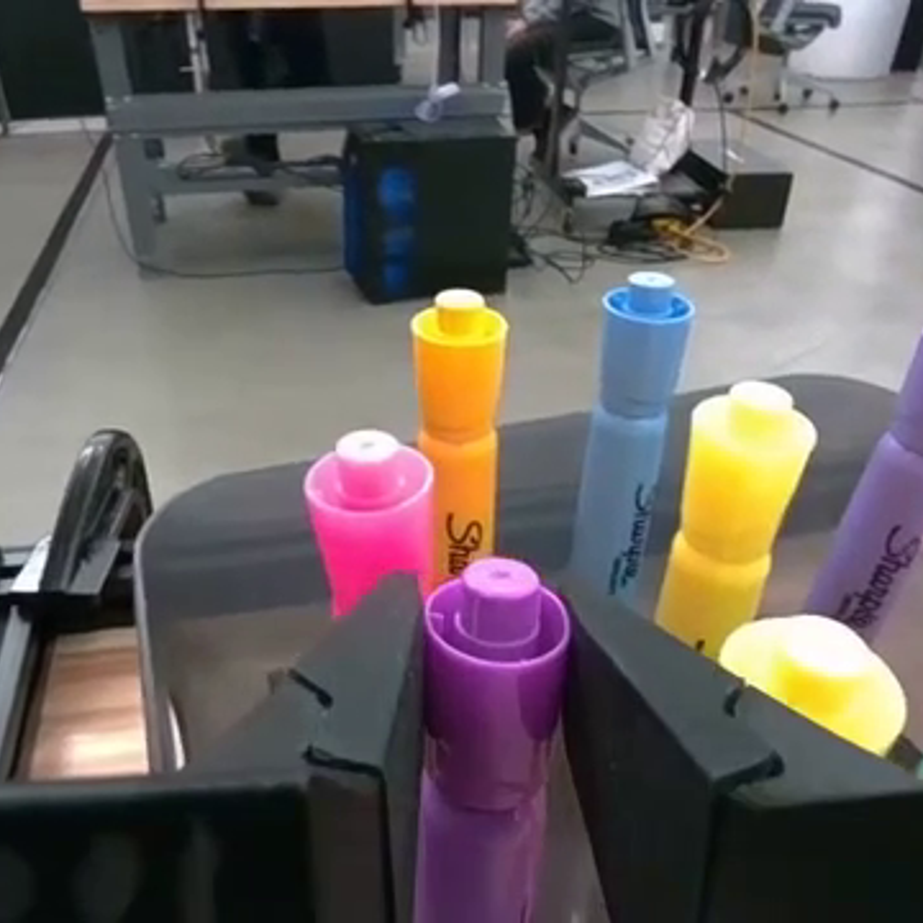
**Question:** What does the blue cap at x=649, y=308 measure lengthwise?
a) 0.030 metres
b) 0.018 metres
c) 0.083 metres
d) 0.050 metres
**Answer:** a

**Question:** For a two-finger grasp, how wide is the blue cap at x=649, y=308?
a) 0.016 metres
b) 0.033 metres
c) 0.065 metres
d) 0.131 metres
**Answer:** a

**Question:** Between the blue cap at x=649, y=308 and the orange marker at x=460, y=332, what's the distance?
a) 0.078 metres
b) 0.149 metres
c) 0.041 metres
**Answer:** c

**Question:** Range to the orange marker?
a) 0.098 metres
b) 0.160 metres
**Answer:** b

